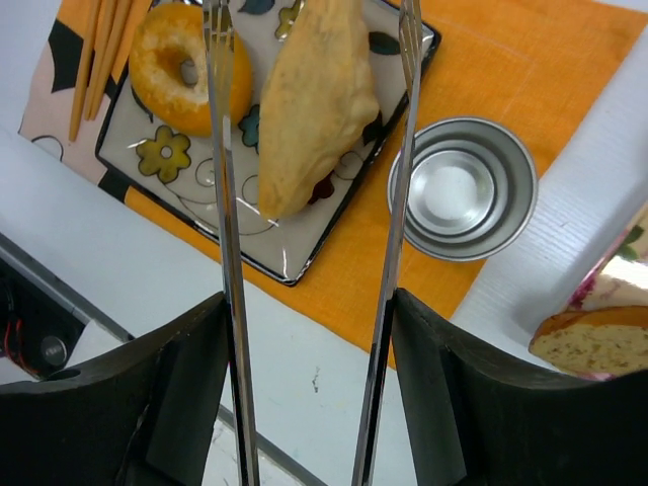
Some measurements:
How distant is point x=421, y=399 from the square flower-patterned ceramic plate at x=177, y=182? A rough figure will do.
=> It comes to 28 cm.
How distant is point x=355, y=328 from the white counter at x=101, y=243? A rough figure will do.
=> It comes to 25 cm.
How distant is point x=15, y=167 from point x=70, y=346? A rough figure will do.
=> It comes to 18 cm.
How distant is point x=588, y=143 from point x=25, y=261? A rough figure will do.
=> It comes to 50 cm.
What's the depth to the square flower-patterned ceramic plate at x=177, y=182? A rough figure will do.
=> 32 cm, roughly.
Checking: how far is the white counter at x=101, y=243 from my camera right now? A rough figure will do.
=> It's 37 cm away.
